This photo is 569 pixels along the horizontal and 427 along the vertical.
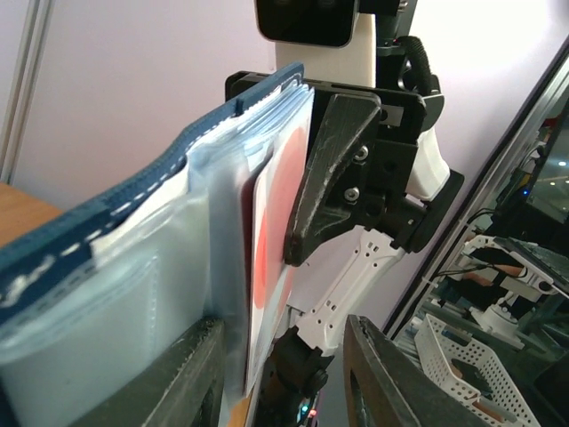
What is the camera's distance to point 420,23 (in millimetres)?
669

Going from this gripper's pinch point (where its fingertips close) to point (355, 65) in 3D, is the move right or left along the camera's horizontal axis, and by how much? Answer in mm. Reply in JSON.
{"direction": "right", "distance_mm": 34}

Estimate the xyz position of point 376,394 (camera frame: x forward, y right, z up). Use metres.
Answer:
(0.057, 0.016, -0.030)

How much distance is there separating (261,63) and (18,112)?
0.558 m

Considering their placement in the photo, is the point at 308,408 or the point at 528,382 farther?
the point at 528,382

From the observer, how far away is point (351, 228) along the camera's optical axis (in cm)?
17.2

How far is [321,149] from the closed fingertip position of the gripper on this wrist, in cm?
6.8

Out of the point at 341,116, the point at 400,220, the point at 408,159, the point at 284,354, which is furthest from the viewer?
the point at 284,354

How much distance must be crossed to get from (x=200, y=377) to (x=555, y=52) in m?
0.872

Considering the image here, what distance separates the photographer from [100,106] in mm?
766

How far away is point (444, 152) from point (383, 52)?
1.904 feet

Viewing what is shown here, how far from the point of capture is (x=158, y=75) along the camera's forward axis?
73.7cm

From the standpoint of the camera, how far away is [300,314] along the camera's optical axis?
2.831 feet

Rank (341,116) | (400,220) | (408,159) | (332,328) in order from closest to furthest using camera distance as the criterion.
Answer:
(332,328) → (341,116) → (408,159) → (400,220)

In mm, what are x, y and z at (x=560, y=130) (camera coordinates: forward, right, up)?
(542, 439, 127)

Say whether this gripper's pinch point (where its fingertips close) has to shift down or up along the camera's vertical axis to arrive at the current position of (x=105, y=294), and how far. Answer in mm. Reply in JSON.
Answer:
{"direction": "up", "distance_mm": 21}

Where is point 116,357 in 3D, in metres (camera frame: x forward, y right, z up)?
(0.060, -0.029, -0.026)

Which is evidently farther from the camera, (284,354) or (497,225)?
(497,225)

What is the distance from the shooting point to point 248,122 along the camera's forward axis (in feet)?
0.230

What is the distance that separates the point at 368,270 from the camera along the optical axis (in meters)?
0.498

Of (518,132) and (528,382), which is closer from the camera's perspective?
(518,132)

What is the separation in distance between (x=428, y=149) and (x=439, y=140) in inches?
15.79

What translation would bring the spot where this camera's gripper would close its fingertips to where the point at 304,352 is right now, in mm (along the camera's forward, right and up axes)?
(416, 33, -175)

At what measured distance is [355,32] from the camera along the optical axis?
0.497 ft

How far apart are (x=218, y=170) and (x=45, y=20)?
2.992ft

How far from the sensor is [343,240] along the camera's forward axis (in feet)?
2.660
